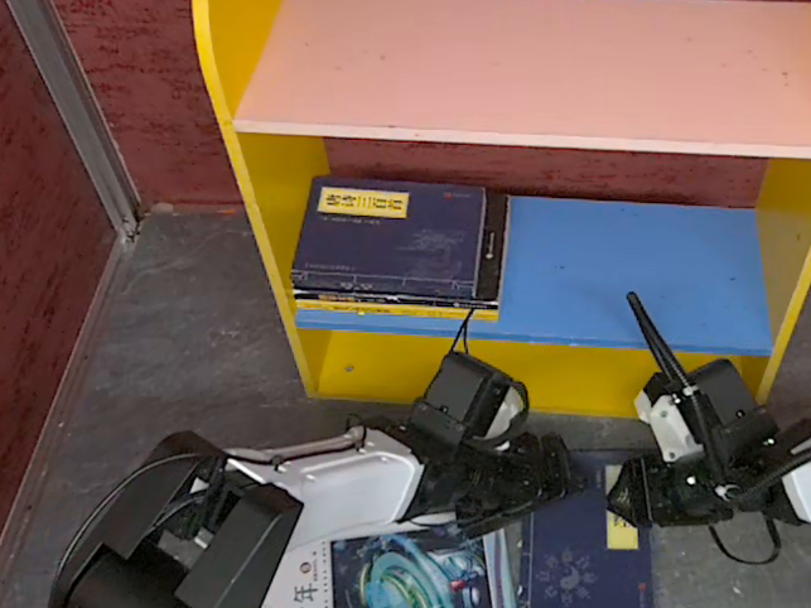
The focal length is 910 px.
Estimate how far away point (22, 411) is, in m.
1.034
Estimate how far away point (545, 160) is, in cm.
122.7
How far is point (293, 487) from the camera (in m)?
0.540
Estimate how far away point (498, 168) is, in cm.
121.9
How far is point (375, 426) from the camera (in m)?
0.708
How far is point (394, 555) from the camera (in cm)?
92.4
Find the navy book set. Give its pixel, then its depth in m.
(384, 241), 0.949 m
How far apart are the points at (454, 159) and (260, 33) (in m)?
0.399
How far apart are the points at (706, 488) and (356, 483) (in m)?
0.342
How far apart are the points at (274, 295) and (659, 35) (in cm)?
44.6
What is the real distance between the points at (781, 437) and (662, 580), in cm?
25.9
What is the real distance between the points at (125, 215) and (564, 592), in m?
0.805
